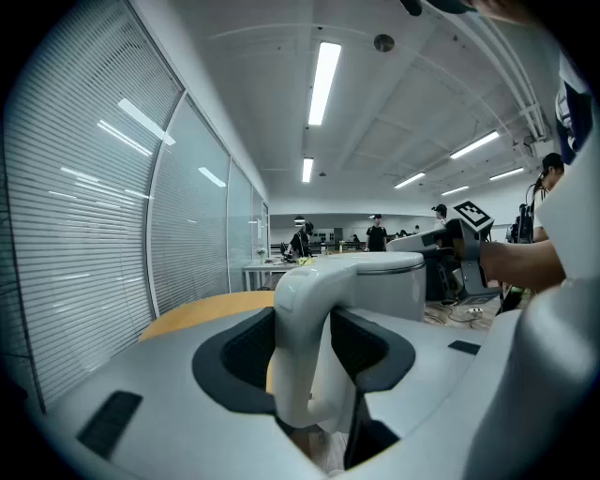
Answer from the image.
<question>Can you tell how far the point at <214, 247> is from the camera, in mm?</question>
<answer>1301 millimeters</answer>
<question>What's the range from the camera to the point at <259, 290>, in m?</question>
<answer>2.310 meters</answer>
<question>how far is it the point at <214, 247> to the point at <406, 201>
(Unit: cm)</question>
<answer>588.7 centimeters</answer>
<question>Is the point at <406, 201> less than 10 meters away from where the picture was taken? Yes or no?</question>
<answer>Yes</answer>
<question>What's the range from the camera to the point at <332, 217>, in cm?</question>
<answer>489.2 centimeters</answer>
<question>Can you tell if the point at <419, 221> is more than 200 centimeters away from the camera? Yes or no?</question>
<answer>Yes</answer>
